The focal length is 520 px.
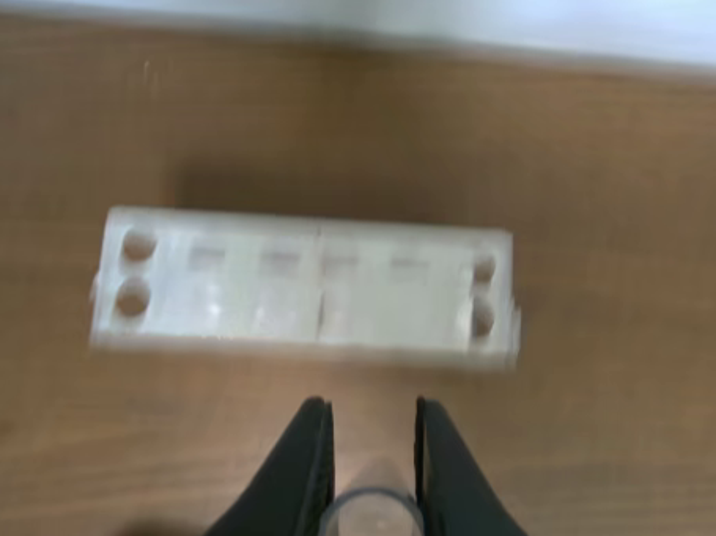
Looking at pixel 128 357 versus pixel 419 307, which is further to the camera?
pixel 128 357

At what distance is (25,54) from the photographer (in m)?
0.337

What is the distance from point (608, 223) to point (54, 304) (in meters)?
0.347

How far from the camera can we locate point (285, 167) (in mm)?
328

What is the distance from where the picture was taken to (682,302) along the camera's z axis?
0.321 m

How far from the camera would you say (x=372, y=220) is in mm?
323

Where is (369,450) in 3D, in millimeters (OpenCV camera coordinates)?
(7, 107, 300)

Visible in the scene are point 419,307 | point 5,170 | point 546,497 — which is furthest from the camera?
point 5,170

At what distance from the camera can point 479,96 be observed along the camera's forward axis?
1.122 ft

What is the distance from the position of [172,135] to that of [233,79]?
0.178 feet

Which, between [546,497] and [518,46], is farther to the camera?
[518,46]

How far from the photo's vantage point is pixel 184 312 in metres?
0.224

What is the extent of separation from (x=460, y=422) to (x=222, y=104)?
0.815 ft

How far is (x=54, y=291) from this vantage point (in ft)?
1.020

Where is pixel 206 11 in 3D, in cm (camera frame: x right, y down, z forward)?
(-9.6, -16.3, 33.1)

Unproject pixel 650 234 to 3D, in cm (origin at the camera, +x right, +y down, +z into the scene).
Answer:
(19.1, -2.2, 32.9)

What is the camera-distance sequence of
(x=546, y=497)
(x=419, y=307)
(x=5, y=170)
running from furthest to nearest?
(x=5, y=170) → (x=546, y=497) → (x=419, y=307)

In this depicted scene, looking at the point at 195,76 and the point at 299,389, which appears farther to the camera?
the point at 195,76

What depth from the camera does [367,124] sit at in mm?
335

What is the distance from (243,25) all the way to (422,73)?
0.400 ft

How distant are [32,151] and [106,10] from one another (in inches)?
4.08

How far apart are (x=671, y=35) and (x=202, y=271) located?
1.023ft

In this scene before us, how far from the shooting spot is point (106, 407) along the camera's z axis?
0.300 metres
